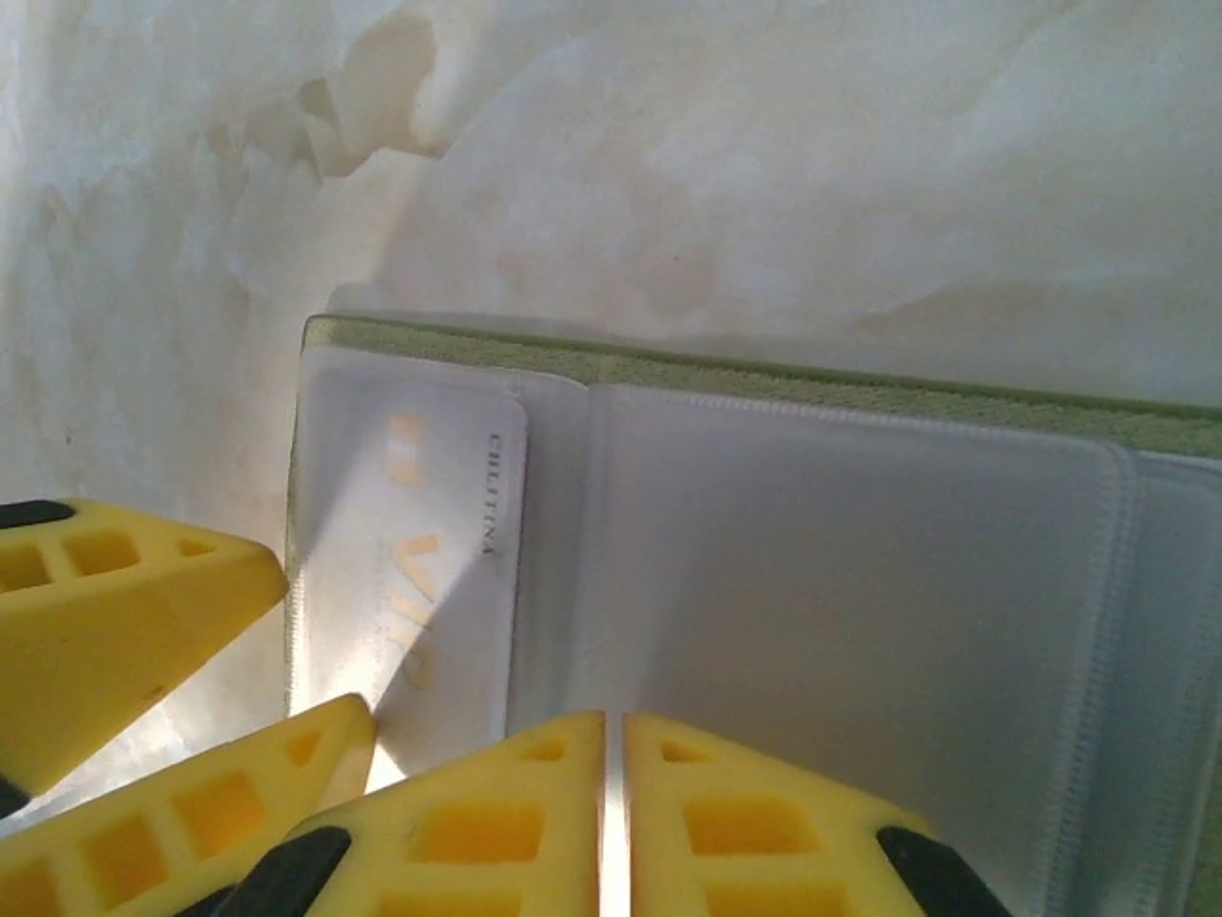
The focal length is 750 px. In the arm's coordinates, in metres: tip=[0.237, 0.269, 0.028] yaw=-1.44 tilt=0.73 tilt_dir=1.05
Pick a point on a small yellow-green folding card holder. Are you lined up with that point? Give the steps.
Small yellow-green folding card holder: at (841, 574)
Spot straight below the gripper: (673, 717)
Offset right in the picture ~ 0.023 m
Offset up in the picture ~ 0.023 m
Picture right, in the arm's axes = (cos(yaw), sin(yaw)) = (cos(-1.44), sin(-1.44)) = (0.130, -0.991)
Picture up, in the arm's axes = (-sin(yaw), cos(yaw)) = (0.991, 0.130)
Move = offset right * picture right + offset up * picture up = 0.023 * (0.130, -0.991) + 0.023 * (0.991, 0.130) = (0.026, -0.020) m
New position = tip + move = (0.237, 0.269) + (0.026, -0.020) = (0.263, 0.249) m
Length of the move = sqrt(0.026**2 + (-0.020)**2) = 0.033 m
Lined up (within 0.02 m)? 0.033 >= 0.02, so no
